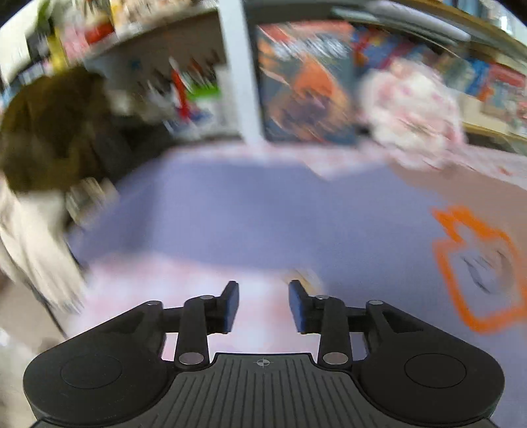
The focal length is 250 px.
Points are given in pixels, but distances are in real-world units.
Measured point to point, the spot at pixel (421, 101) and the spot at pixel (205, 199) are 16 inches apart.
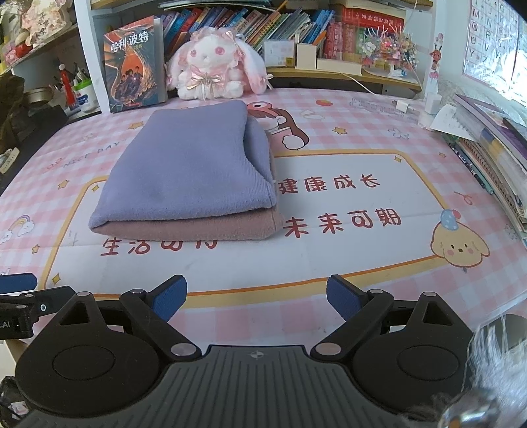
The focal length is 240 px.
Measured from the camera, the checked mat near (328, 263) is 8 inches away.
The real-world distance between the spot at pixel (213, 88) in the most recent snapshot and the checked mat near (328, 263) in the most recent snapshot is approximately 18 inches.
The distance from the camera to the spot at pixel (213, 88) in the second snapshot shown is 19 inches.
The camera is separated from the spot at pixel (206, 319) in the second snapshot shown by 7 inches.
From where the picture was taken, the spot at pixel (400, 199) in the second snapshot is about 10 inches away.
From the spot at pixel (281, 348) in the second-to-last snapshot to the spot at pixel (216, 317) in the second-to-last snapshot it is 5 inches.
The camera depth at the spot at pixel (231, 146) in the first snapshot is 19 inches.
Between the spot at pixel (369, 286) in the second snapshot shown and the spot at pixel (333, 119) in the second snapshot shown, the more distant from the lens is the spot at pixel (333, 119) in the second snapshot shown.
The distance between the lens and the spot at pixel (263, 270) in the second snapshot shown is 8 inches.
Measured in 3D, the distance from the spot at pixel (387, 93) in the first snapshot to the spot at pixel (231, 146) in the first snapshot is 13 inches.
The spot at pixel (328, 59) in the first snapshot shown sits 13 inches from the camera.
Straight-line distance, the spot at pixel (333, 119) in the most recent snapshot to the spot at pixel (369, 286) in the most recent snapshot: 13 inches.
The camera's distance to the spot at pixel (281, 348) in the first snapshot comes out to 7 inches.
